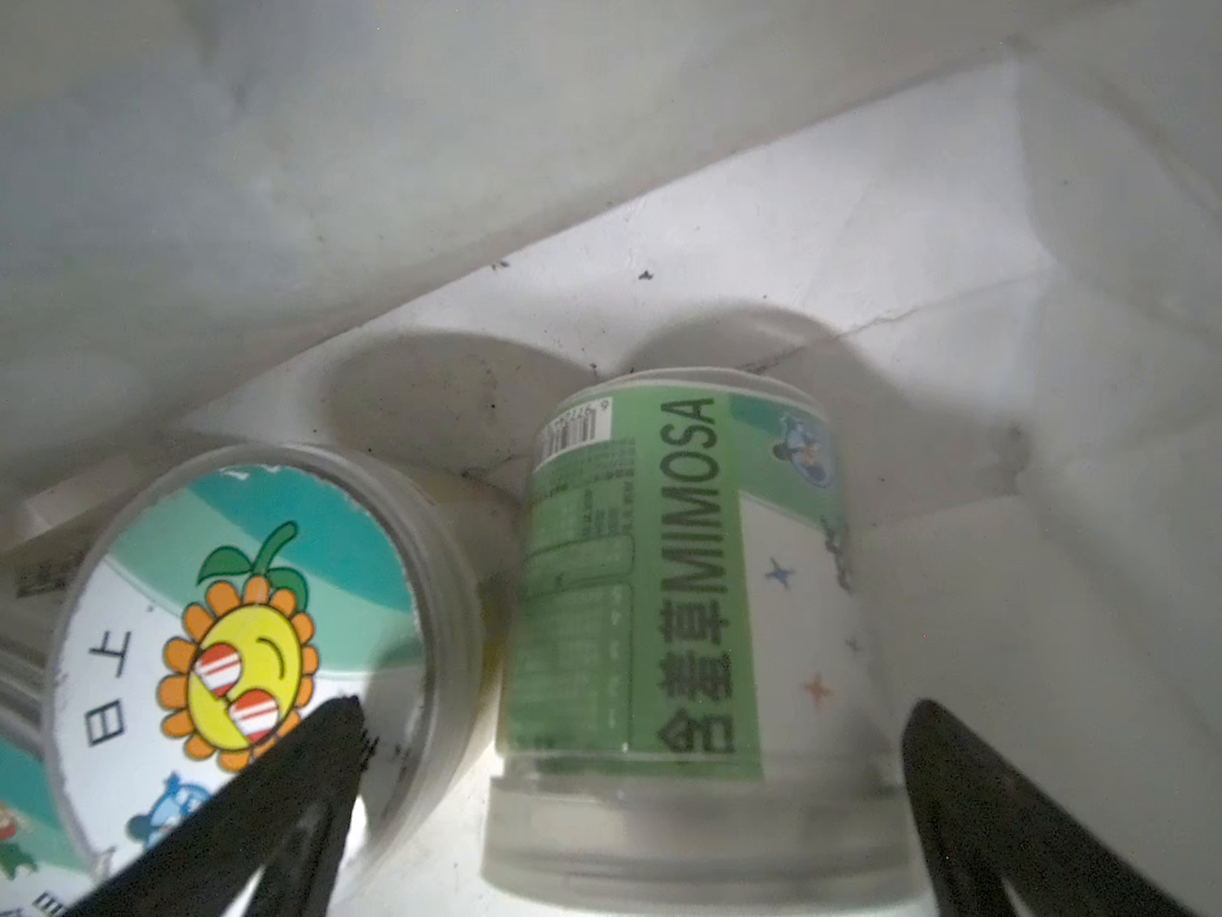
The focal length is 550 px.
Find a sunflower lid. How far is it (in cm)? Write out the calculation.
Location: (241, 610)
Opposite edges: (51, 672), (420, 640)
Span in the image = sqrt((420 - 51)^2 + (672 - 640)^2) = 370 px
Physical span: about 6.9 cm
Distance from the camera = focal length * physical span / span in the image = 550 * 6.9 / 370 = 10.3 cm
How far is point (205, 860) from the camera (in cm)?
6.3
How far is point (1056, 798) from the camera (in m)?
0.131
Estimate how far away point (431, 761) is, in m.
0.094
